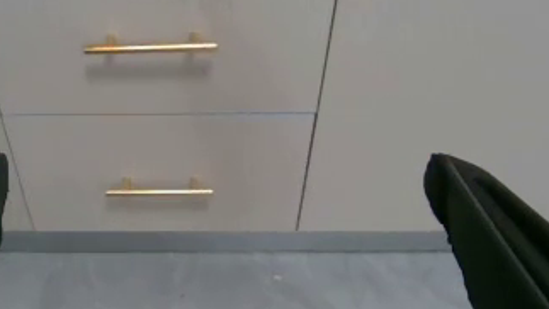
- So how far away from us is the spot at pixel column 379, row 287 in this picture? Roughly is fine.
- It's roughly 95 cm from the lens.
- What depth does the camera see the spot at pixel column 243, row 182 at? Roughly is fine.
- Depth: 88 cm.
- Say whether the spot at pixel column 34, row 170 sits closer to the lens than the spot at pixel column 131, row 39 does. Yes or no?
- no
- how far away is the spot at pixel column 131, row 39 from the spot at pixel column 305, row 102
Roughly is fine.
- I'd say 25 cm.
